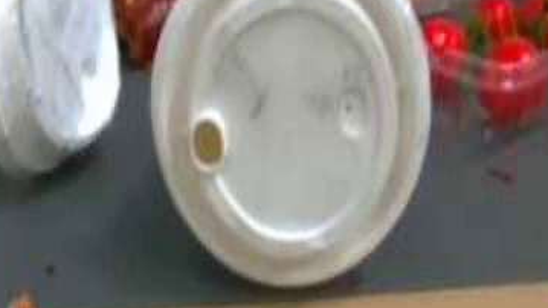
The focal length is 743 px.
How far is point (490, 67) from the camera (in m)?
0.333
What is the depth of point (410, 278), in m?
0.263
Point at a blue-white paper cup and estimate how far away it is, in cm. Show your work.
Pixel: (292, 96)
Edges: (150, 103), (431, 103)
Apparent span = 431 - 150 = 281 px
Actual span ≈ 8.7 cm
Depth = focal length * actual span / apparent span = 743 * 8.7 / 281 = 23.0 cm
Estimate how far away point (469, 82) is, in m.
0.336
